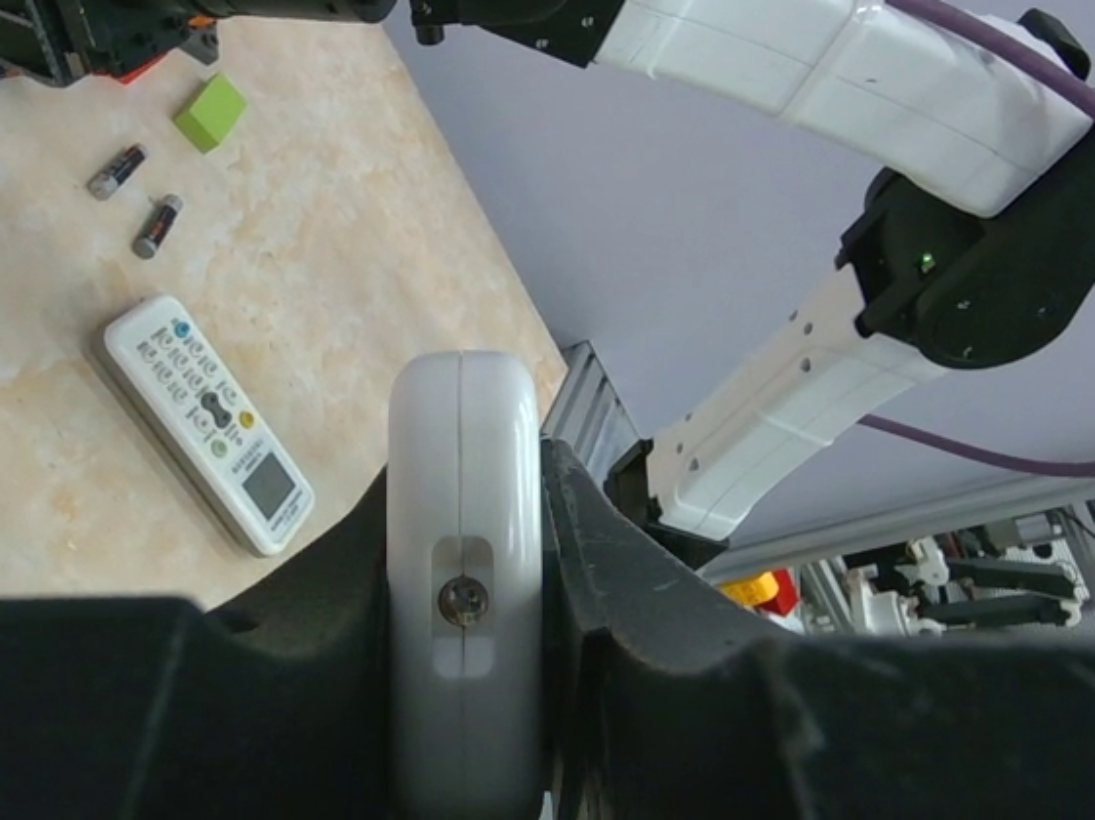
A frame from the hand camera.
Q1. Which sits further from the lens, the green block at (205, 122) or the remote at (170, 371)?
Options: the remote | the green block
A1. the green block

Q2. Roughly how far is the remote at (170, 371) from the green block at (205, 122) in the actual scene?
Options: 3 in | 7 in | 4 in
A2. 7 in

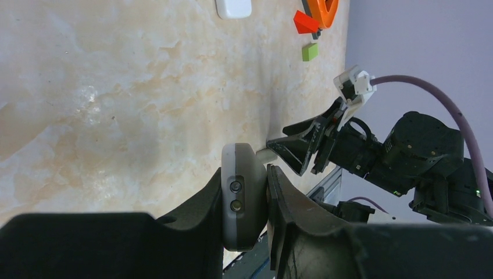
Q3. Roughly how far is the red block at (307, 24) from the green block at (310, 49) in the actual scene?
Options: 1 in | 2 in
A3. 2 in

